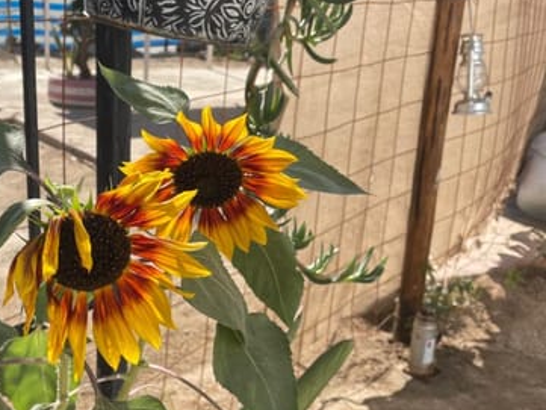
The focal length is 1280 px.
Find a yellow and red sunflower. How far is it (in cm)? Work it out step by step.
Position in the image: (108, 271)
Endpoints: (47, 354), (186, 191)
Apparent size = sqrt((186 - 47)^2 + (354 - 191)^2) = 214 px
True size: about 16.9 cm
Depth = focal length * true size / apparent size = 1280 * 16.9 / 214 = 101.1 cm
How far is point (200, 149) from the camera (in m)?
1.117
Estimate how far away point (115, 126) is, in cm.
141.0
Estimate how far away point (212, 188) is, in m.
1.101
